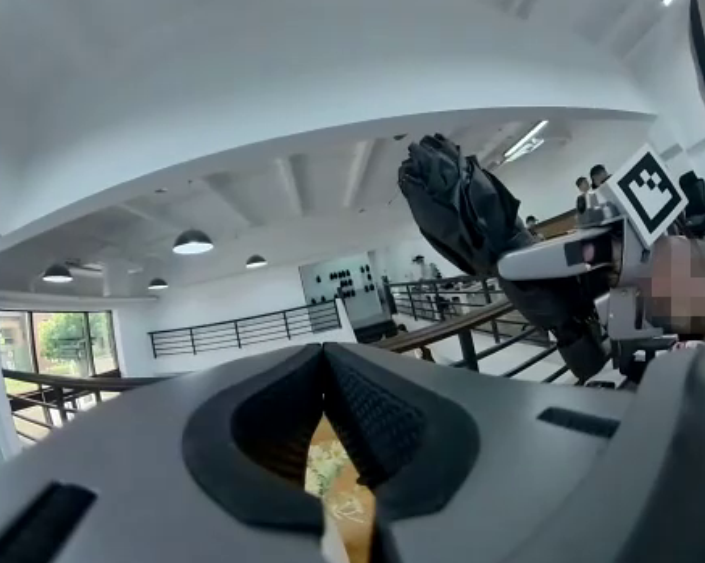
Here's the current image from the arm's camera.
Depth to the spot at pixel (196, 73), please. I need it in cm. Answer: About 106.0 centimeters.
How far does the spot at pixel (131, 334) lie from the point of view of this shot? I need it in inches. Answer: About 215.0 inches.
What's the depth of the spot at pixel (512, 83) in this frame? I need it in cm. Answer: About 137.6 centimeters.
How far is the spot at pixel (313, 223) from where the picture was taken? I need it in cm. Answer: About 701.6 centimeters.
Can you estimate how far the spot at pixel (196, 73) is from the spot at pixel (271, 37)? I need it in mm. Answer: About 617 millimeters.
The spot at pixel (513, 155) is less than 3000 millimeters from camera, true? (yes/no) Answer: No.
